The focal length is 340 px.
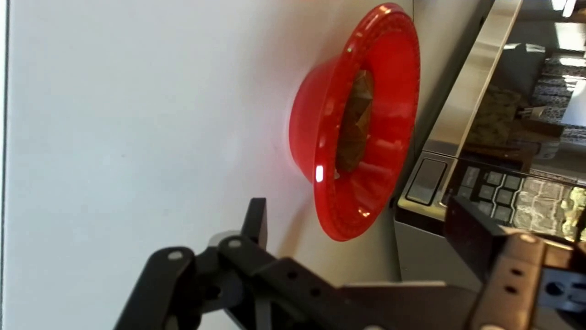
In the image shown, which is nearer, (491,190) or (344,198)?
(344,198)

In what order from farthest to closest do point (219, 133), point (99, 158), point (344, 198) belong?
point (344, 198)
point (219, 133)
point (99, 158)

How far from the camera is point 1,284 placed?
0.359 ft

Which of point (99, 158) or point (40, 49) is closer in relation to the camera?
point (40, 49)

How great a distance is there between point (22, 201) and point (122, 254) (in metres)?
0.045

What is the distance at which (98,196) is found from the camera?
127 mm

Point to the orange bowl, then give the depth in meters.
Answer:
(387, 126), 0.271 meters

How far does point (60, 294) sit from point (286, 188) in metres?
0.139

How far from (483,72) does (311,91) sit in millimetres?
402

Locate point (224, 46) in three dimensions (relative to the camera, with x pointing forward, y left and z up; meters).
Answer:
(0.158, 0.033, 0.056)

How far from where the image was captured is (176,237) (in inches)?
6.40

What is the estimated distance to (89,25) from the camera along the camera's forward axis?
0.111m

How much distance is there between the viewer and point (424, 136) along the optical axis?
51.0 cm

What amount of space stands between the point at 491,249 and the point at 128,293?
5.90 inches

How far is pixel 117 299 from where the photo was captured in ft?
0.475

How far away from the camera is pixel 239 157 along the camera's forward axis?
18.6cm

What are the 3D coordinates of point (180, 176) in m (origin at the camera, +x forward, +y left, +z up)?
(0.156, 0.053, -0.004)

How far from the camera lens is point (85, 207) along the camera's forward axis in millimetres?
124
